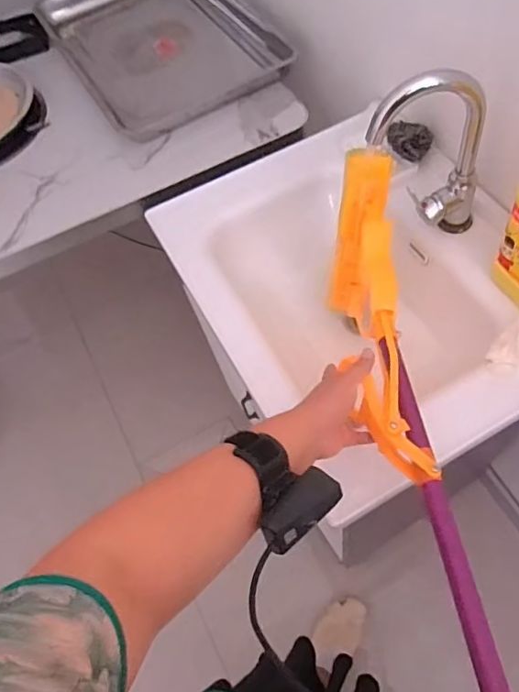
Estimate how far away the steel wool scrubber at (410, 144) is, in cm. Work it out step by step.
Endpoints: (386, 138), (434, 138)
Actual span ≈ 7.8 cm
Span in the image = 434 − 386 = 48 px
Focal length ≈ 530 px
Depth = focal length × actual span ÷ span in the image = 530 × 7.8 ÷ 48 = 86.1 cm
